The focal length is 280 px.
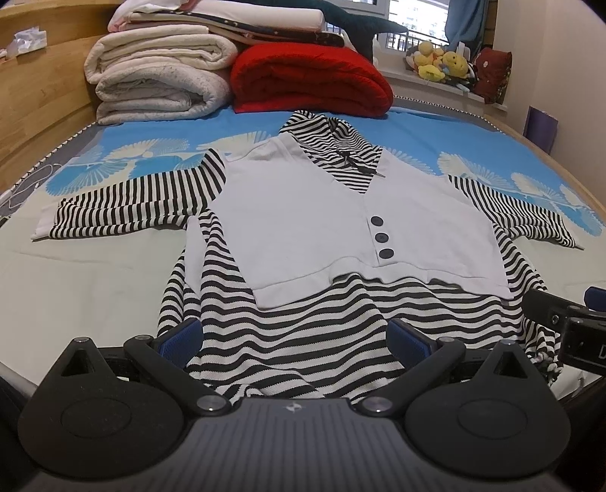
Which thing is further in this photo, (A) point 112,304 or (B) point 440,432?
(A) point 112,304

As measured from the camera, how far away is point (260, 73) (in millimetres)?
791

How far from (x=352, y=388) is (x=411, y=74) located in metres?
1.682

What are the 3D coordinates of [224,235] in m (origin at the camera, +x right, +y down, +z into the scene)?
(-0.099, -0.023, 0.375)

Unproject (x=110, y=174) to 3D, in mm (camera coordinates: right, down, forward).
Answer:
(-442, -186, 542)

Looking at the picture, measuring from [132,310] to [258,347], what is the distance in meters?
0.164

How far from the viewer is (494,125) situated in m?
1.212

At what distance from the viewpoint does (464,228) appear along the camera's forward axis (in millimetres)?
446

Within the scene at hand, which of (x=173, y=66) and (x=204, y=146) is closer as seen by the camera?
(x=204, y=146)

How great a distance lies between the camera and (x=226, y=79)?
0.846 metres

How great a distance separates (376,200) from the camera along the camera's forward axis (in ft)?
1.587

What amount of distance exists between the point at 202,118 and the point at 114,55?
1.659ft

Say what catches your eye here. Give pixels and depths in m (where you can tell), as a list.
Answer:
- wooden headboard (38, 95)
- red blanket (311, 80): 0.814 m

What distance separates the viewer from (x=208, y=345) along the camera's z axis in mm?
252

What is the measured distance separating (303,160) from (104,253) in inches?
16.92

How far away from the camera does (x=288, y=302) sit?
1.025 ft

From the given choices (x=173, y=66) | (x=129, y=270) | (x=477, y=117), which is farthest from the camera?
(x=477, y=117)

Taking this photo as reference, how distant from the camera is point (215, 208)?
16.59 inches
